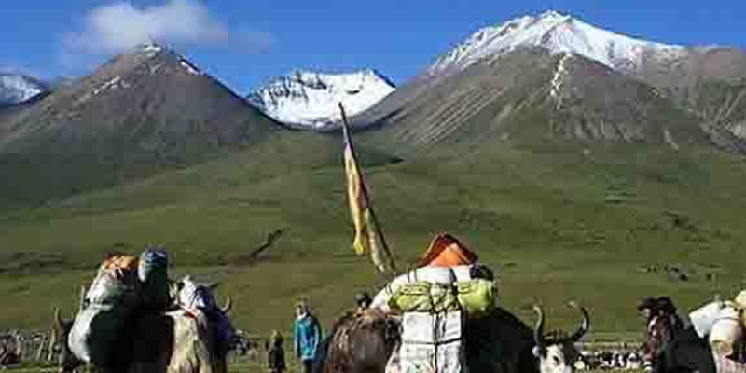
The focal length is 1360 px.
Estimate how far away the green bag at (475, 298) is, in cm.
839.1
